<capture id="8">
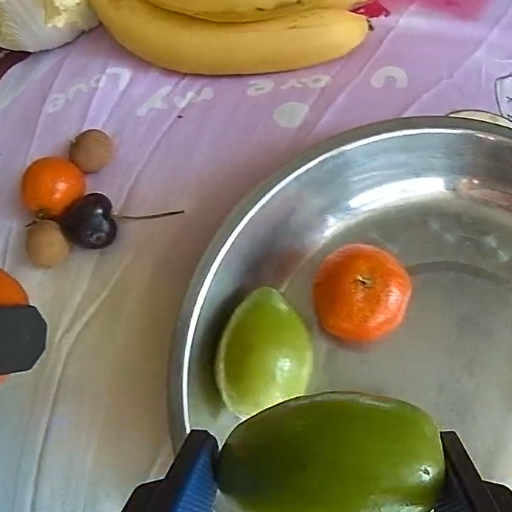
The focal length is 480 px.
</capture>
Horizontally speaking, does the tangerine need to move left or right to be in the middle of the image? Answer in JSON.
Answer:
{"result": "left"}
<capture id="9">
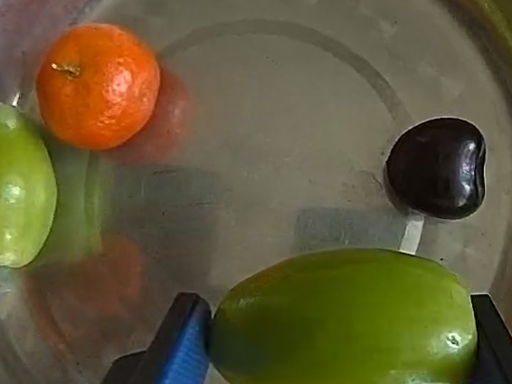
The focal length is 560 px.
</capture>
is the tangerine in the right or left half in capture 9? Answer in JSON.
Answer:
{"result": "left"}
